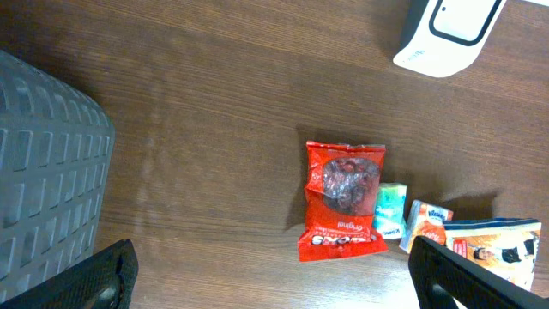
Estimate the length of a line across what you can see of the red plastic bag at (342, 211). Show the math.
True size ≈ 14.8 cm
Endpoints: (342, 145), (342, 257)
Size in pixels = 257 - 145 = 112 px
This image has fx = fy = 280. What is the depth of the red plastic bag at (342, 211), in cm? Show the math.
Distance from the camera = focal length × true size / size in pixels = 280 × 14.8 / 112 = 37.0 cm
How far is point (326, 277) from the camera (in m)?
0.405
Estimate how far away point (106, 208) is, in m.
0.371
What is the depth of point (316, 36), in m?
0.390
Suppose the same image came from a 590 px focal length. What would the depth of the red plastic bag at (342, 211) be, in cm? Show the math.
Distance from the camera = focal length × true size / size in pixels = 590 × 14.8 / 112 = 78.0 cm
